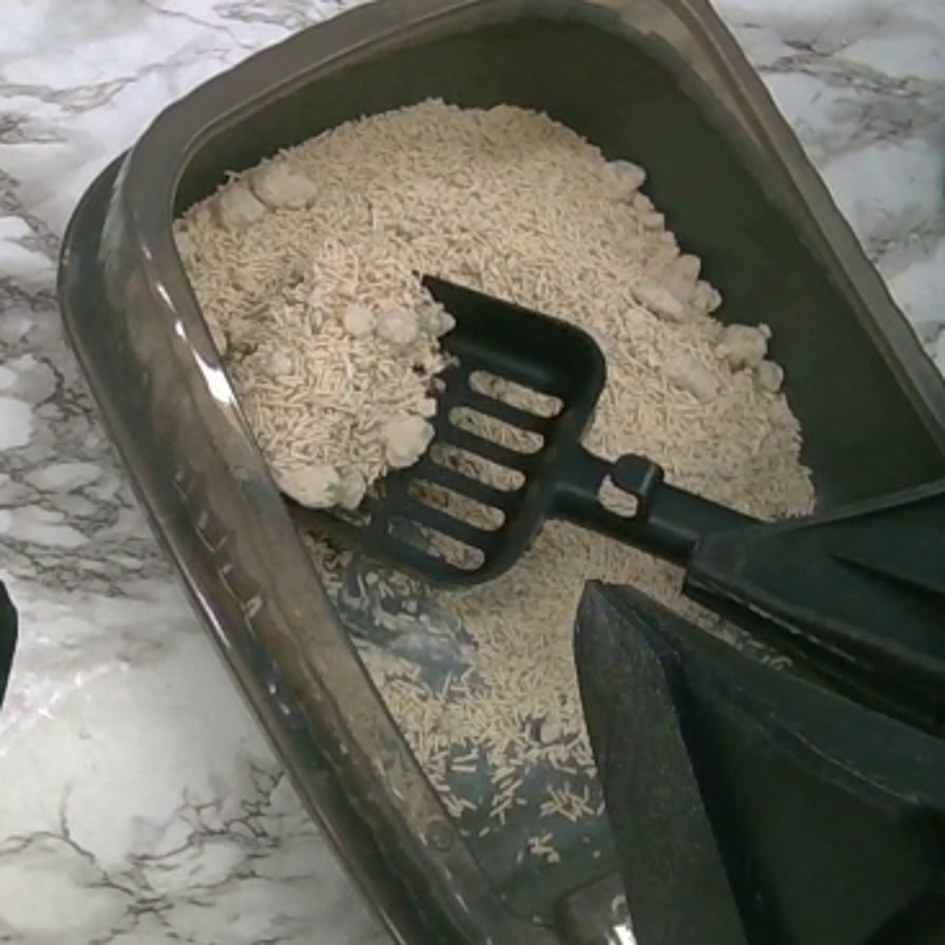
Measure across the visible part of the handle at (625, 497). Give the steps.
Actual size: about 4.9 cm
Endpoints: (560, 471), (713, 532)
Apparent size = sqrt((713 - 560)^2 + (532 - 471)^2) = 165 px
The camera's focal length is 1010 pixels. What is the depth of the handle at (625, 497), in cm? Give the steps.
Depth = focal length * actual size / apparent size = 1010 * 4.9 / 165 = 30.0 cm
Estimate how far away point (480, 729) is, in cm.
36.4
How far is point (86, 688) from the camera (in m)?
0.353
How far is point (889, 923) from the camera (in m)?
0.066
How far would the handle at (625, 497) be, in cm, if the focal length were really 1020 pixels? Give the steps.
Depth = focal length * actual size / apparent size = 1020 * 4.9 / 165 = 30.3 cm
